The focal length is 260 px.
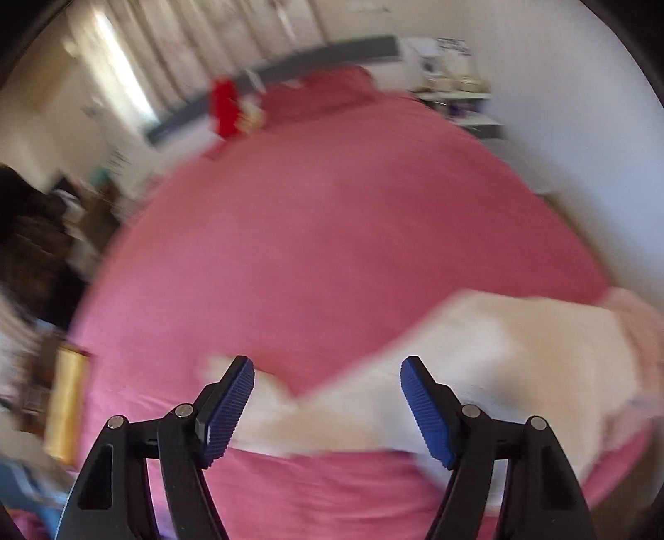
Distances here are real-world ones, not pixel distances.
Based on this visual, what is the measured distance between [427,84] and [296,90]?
3.019 feet

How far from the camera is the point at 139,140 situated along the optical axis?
138.8 cm

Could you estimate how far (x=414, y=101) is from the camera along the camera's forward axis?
1.106 m

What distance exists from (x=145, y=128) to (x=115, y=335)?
1860 millimetres

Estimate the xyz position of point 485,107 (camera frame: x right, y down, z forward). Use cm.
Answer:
(122.9, -139.9, 131.6)

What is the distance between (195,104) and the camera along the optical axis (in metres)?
1.303

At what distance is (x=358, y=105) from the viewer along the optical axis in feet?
3.910

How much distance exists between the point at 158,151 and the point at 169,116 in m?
0.305

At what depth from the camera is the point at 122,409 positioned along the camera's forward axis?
12.96 inches

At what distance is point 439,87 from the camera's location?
123.2 centimetres

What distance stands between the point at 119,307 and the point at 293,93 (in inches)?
60.82

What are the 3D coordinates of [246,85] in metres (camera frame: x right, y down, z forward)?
(-0.540, -1.374, 1.272)

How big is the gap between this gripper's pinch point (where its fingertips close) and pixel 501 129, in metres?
2.087

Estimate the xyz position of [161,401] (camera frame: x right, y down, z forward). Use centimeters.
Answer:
(-27.0, 18.4, 32.5)

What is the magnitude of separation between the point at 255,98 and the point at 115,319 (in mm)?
1619

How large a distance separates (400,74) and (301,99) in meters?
0.714

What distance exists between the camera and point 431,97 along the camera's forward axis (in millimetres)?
1251

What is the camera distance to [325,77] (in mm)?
1239

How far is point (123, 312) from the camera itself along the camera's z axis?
19.74 inches

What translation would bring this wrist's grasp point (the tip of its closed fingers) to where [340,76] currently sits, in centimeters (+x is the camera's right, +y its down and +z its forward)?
(8.8, -138.6, 109.0)
